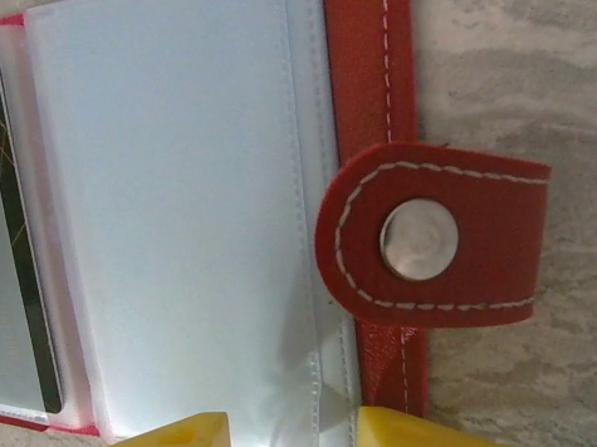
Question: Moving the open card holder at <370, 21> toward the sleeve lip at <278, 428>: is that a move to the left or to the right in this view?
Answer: Left

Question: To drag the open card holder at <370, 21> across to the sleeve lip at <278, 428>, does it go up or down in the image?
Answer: Down

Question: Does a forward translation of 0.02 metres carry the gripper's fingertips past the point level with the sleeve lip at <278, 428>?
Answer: Yes

